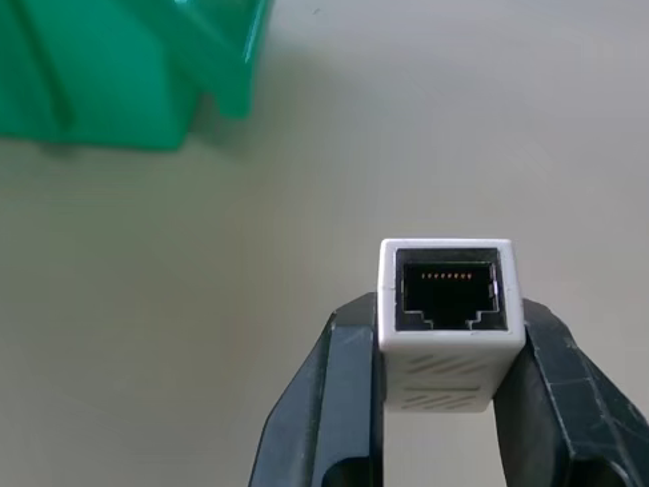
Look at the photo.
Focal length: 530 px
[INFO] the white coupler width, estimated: 2.1 cm
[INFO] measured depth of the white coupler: 8.0 cm
